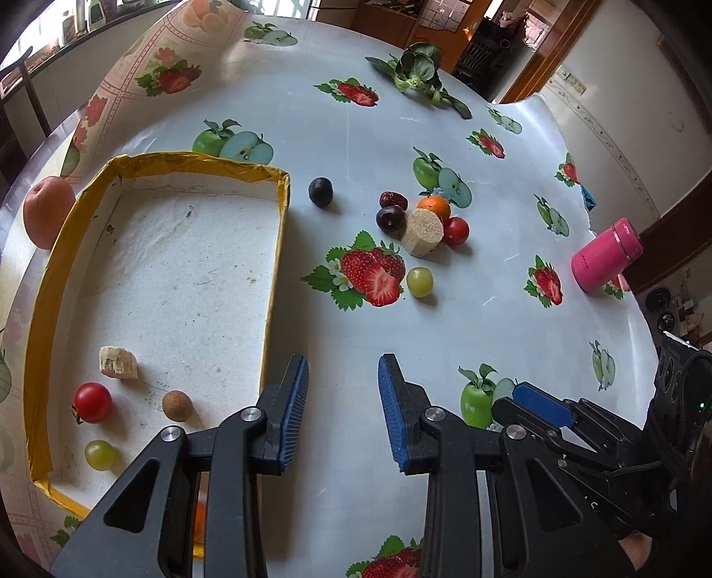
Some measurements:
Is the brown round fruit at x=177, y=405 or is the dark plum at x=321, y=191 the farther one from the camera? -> the dark plum
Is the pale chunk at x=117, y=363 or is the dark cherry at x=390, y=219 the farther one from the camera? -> the dark cherry
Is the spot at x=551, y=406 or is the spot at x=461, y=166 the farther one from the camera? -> the spot at x=461, y=166
